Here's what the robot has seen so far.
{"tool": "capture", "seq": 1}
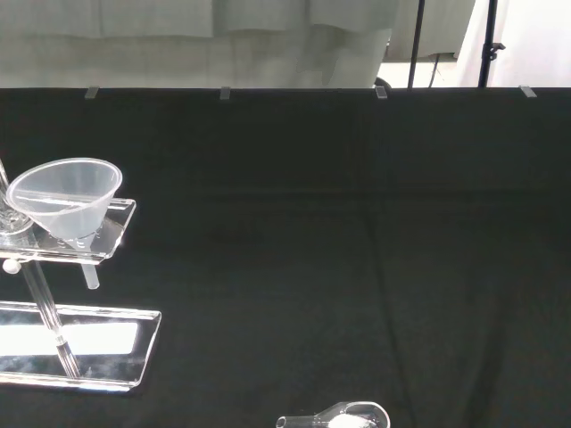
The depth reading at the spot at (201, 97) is 102 cm.
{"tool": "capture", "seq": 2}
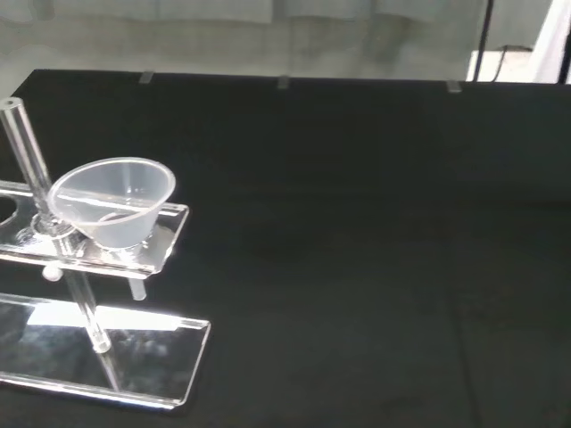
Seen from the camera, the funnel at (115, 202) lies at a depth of 42 cm.
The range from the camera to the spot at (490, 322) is 58 cm.
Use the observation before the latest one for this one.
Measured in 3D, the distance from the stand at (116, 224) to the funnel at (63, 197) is 5 cm.
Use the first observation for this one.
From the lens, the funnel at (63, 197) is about 47 cm away.
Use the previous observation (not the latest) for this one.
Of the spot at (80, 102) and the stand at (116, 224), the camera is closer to the stand at (116, 224).
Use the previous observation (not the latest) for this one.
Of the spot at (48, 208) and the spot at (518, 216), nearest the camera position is the spot at (48, 208).
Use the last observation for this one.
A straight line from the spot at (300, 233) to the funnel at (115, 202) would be 30 cm long.
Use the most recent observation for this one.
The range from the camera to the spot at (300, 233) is 68 cm.
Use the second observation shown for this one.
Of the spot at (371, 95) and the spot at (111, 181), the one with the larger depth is the spot at (371, 95).
